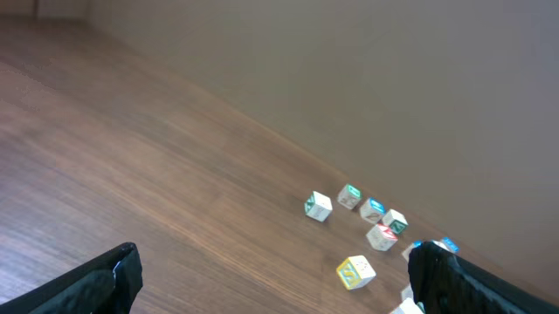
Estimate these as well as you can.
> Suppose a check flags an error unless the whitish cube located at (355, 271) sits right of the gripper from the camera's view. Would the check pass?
Yes
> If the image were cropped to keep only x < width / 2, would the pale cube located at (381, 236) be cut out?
Yes
